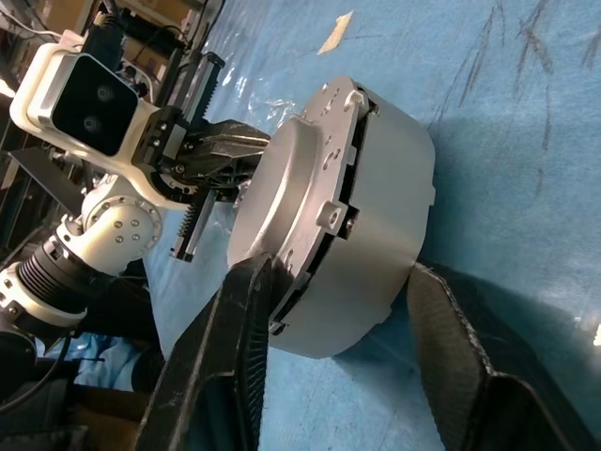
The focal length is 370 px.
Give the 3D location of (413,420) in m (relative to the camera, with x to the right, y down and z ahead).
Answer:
(0.032, 0.051, 0.097)

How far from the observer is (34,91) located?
6.68 inches

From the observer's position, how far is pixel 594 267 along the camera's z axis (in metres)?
0.076

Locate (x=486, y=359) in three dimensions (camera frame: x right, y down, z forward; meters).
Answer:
(0.032, 0.022, 0.061)

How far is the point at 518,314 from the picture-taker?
0.280 ft

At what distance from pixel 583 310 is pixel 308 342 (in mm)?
66

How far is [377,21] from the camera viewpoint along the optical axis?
0.625 feet

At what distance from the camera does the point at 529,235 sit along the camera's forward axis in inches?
3.54

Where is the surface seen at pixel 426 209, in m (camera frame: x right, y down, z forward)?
(0.035, -0.005, 0.098)

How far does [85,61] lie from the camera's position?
6.64 inches

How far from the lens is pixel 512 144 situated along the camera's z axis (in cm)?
10.2

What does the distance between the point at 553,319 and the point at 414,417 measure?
0.043 m

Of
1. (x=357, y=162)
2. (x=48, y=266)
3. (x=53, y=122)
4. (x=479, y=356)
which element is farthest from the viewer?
(x=48, y=266)

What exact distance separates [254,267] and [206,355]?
27 millimetres

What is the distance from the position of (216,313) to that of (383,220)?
46mm

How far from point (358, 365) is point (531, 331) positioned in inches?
2.12

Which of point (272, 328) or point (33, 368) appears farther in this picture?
point (33, 368)

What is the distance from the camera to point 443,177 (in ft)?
0.382

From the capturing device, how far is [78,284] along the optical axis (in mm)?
281

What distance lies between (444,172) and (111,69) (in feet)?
0.582

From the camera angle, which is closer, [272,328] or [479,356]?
[479,356]

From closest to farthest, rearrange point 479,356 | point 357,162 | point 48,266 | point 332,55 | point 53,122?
1. point 479,356
2. point 357,162
3. point 53,122
4. point 332,55
5. point 48,266

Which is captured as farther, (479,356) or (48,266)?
(48,266)
